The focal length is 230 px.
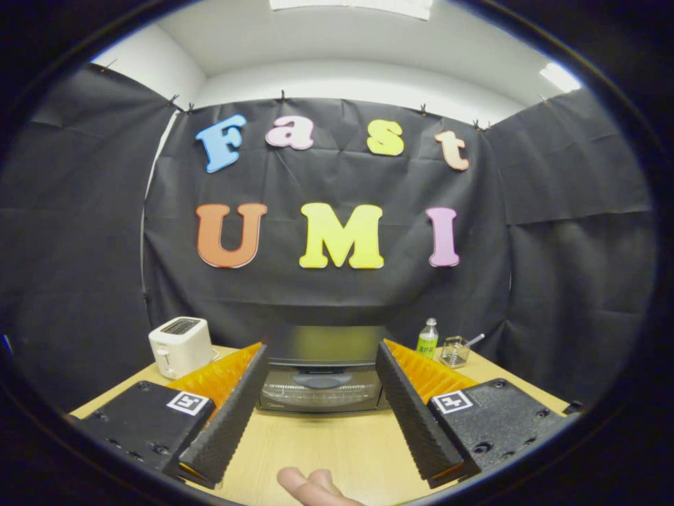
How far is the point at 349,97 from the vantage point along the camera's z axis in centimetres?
114.3

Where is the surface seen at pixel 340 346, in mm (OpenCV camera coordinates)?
(11, 233, 463)

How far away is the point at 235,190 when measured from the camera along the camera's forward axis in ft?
3.107

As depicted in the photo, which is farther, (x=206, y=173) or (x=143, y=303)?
(x=206, y=173)

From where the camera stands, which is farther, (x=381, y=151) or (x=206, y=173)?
(x=381, y=151)

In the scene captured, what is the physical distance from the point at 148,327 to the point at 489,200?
1958 millimetres

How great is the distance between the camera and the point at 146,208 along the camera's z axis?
81.2 centimetres

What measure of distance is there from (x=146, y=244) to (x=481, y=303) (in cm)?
167.7

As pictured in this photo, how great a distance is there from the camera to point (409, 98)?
1.204 metres

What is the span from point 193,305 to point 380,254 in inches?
33.12

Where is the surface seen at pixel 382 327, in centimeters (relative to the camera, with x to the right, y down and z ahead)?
(12.8, 23.4, 60.1)

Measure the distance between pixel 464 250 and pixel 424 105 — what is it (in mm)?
1165

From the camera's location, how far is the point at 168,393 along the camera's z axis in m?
0.055

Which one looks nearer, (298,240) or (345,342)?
(345,342)

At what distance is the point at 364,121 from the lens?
3.631ft

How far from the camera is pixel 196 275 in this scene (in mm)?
840

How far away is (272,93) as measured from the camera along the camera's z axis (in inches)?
42.95

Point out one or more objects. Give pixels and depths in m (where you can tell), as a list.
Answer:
- utensil [455,351]: 0.637 m
- wooden table [325,443]
- white pop-up toaster [180,346]: 0.437 m
- toaster oven [323,369]: 0.373 m
- green label [427,338]: 0.604 m
